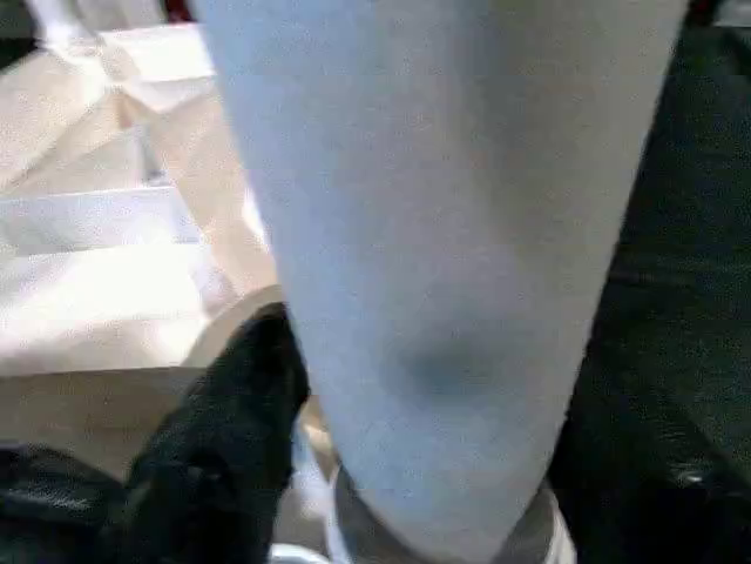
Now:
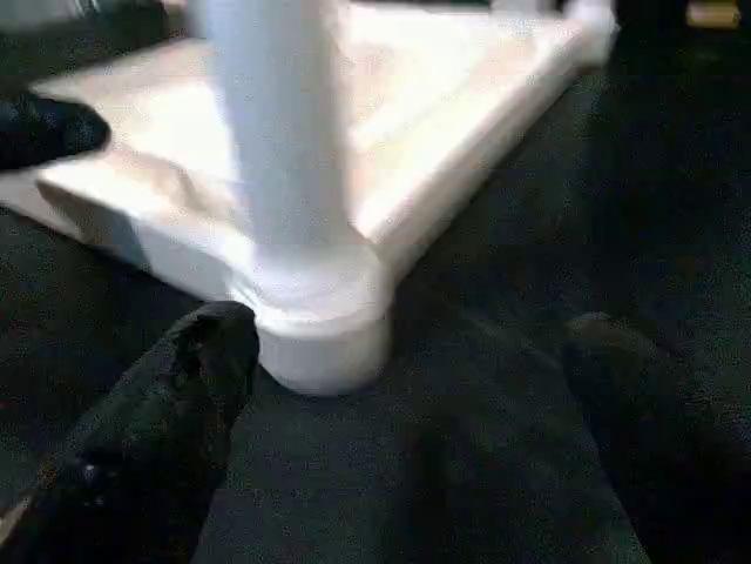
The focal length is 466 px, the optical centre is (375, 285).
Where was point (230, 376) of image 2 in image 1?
on the gripper
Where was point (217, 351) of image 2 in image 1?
on the gripper
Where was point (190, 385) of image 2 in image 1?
on the gripper
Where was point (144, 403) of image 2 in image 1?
on the gripper
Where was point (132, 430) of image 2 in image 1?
on the gripper
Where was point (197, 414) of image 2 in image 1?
on the gripper
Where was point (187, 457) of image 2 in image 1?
on the gripper
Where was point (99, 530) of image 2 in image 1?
on the gripper
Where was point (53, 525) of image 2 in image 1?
on the gripper
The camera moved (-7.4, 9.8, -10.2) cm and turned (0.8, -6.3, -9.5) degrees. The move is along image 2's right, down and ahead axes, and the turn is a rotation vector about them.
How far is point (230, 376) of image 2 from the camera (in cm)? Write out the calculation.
Same point in image 1: it moves with the camera, so can't triangulate
Depth by eye ≈ 8.1 cm
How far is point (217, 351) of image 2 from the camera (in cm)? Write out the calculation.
Same point in image 1: it moves with the camera, so can't triangulate
Depth by eye ≈ 7.8 cm
